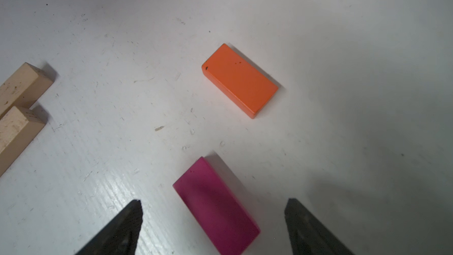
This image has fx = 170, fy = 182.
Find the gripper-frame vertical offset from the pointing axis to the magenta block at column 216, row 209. 0.9 inches down
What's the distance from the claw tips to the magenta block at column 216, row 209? 1.0 inches
